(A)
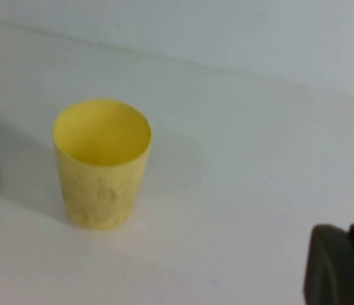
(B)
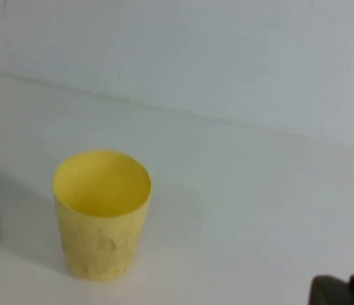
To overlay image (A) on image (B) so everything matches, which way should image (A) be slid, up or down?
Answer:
down
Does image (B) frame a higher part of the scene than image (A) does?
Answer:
yes
